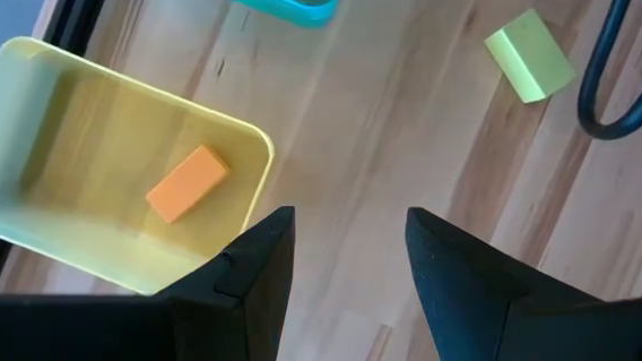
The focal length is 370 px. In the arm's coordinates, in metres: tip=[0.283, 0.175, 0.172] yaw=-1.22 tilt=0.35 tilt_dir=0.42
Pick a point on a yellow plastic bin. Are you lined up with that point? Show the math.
Yellow plastic bin: pixel (80, 136)
Going straight down, the gripper lands at: (343, 186)
Gap right in the picture ~ -0.210 m
Gap up in the picture ~ 0.041 m
Picture right, in the arm's axes = (cos(yaw), sin(yaw)) = (cos(-1.22), sin(-1.22)) = (0.344, -0.939)
Picture up, in the arm's axes = (-sin(yaw), cos(yaw)) = (0.939, 0.344)
Move = gap right * picture right + gap up * picture up = -0.210 * (0.344, -0.939) + 0.041 * (0.939, 0.344) = (-0.034, 0.211) m
Goal = tip + move = (0.283, 0.175) + (-0.034, 0.211) = (0.249, 0.386) m
Length of the move = sqrt((-0.034)**2 + 0.211**2) = 0.214 m
Lined up (within 0.02 m)? 0.214 >= 0.02, so no
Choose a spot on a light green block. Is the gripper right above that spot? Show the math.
Light green block: pixel (528, 54)
Going straight down, the gripper lands at: (343, 186)
Gap right in the picture ~ 0.134 m
Gap up in the picture ~ 0.095 m
Picture right, in the arm's axes = (cos(yaw), sin(yaw)) = (cos(-1.22), sin(-1.22)) = (0.344, -0.939)
Picture up, in the arm's axes = (-sin(yaw), cos(yaw)) = (0.939, 0.344)
Move = gap right * picture right + gap up * picture up = 0.134 * (0.344, -0.939) + 0.095 * (0.939, 0.344) = (0.135, -0.093) m
Goal = tip + move = (0.283, 0.175) + (0.135, -0.093) = (0.418, 0.082) m
Length of the move = sqrt(0.135**2 + (-0.093)**2) = 0.164 m
Lined up (within 0.02 m)? 0.164 >= 0.02, so no
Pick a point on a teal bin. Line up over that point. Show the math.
Teal bin: pixel (310, 10)
Going straight down, the gripper lands at: (343, 186)
Gap right in the picture ~ -0.021 m
Gap up in the picture ~ 0.113 m
Picture right, in the arm's axes = (cos(yaw), sin(yaw)) = (cos(-1.22), sin(-1.22)) = (0.344, -0.939)
Picture up, in the arm's axes = (-sin(yaw), cos(yaw)) = (0.939, 0.344)
Move = gap right * picture right + gap up * picture up = -0.021 * (0.344, -0.939) + 0.113 * (0.939, 0.344) = (0.099, 0.059) m
Goal = tip + move = (0.283, 0.175) + (0.099, 0.059) = (0.382, 0.234) m
Length of the move = sqrt(0.099**2 + 0.059**2) = 0.115 m
Lined up to begin with (within 0.02 m)? 0.115 >= 0.02, so no
